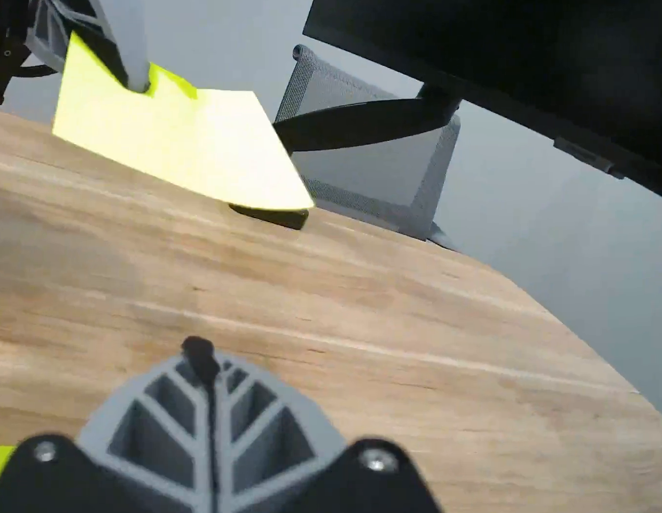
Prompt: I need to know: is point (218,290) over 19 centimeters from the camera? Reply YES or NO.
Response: YES

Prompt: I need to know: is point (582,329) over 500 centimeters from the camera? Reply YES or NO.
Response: NO

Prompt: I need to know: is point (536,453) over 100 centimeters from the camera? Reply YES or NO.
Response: NO

